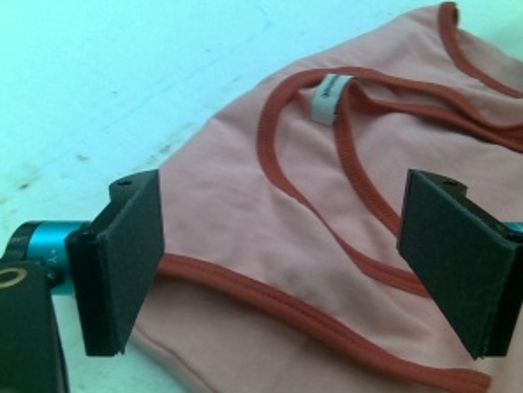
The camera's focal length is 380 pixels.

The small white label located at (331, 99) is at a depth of 211 mm.
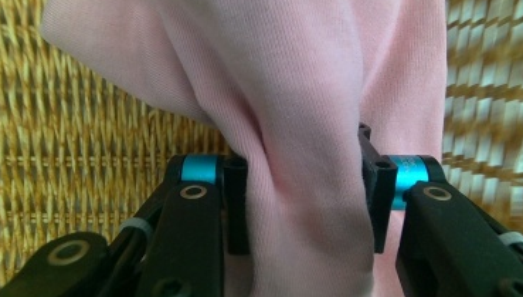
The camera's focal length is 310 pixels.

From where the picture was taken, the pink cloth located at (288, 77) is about 78 mm away.
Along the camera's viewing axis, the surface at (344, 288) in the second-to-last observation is 163 mm out.
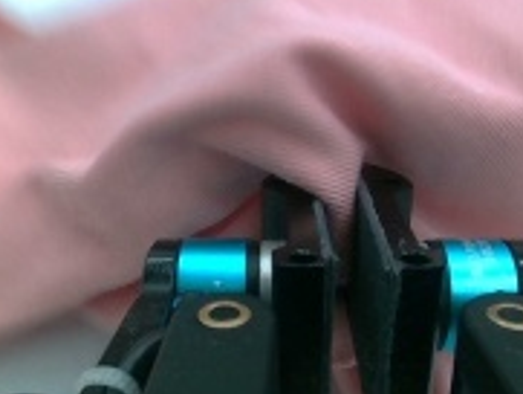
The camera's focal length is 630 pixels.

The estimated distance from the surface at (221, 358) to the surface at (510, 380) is 30 mm.
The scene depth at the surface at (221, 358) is 67 mm.
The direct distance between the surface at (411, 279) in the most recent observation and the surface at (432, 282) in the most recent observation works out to 3 mm.
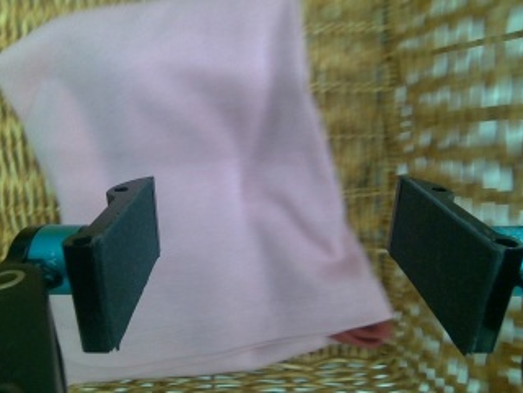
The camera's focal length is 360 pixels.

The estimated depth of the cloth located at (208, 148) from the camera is 191 mm.
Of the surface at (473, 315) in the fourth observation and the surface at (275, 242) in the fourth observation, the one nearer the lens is the surface at (473, 315) in the fourth observation.
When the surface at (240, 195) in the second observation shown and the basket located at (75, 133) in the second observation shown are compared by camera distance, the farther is the basket located at (75, 133) in the second observation shown.
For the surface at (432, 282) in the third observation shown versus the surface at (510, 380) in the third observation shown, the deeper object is the surface at (432, 282) in the third observation shown.
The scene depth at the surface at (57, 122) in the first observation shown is 220 mm.
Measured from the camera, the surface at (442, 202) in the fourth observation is 91 mm away.
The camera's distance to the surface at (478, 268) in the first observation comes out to 80 mm.
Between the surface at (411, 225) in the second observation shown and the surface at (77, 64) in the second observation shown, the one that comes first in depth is the surface at (411, 225) in the second observation shown.
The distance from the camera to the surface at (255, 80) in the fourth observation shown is 188 mm.
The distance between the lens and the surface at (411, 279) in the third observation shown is 85 mm.
